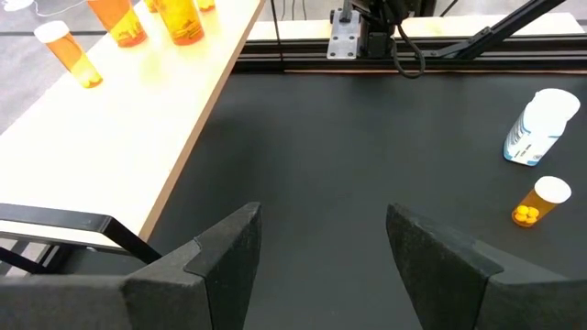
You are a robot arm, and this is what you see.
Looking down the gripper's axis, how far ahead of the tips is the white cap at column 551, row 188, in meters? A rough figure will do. About 0.16 meters.
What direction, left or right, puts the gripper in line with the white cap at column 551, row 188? Right.
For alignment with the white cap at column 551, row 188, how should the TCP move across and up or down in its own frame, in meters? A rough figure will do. Right by 0.23 meters, down by 0.06 meters.
